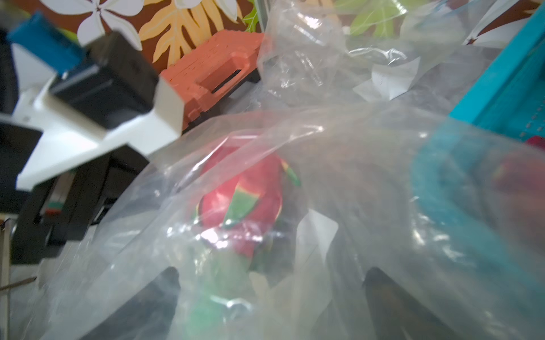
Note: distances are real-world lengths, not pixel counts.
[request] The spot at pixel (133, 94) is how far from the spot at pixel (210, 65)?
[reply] Approx. 34 cm
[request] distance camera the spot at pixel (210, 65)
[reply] Approx. 37 cm
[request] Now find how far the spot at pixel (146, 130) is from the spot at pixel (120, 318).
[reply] Approx. 7 cm
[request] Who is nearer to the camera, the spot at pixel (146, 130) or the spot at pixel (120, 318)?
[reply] The spot at pixel (120, 318)
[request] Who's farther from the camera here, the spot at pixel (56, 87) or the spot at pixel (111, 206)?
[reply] The spot at pixel (111, 206)
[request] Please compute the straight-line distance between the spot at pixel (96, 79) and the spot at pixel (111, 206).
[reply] Approx. 10 cm
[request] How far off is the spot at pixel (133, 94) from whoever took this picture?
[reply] Approx. 8 cm
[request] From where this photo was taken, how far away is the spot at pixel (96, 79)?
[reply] Approx. 8 cm
